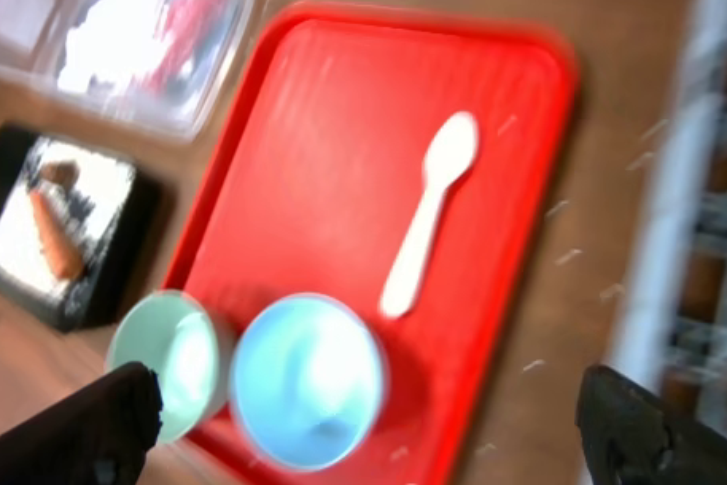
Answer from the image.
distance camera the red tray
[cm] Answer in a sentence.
The camera sees the red tray at a depth of 45.9cm.
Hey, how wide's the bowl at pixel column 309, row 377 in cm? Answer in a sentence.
To fit around the bowl at pixel column 309, row 377, the fingers should spread 11.8cm.
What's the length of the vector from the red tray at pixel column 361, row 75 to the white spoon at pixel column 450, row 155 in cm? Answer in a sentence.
Measured in 3D, the distance from the red tray at pixel column 361, row 75 to the white spoon at pixel column 450, row 155 is 12.0cm.
